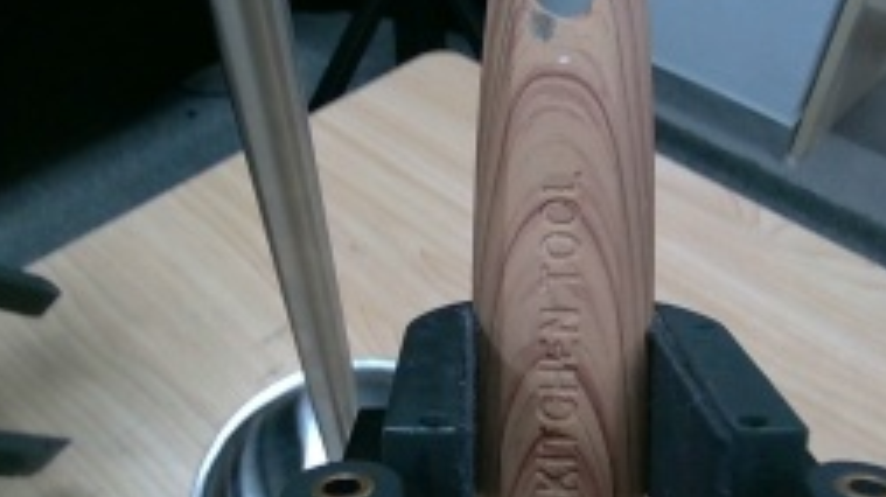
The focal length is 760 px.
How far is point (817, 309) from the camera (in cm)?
43.8
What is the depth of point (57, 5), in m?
1.260
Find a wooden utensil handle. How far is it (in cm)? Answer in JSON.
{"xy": [562, 204], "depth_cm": 9.2}
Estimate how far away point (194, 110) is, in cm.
163.4
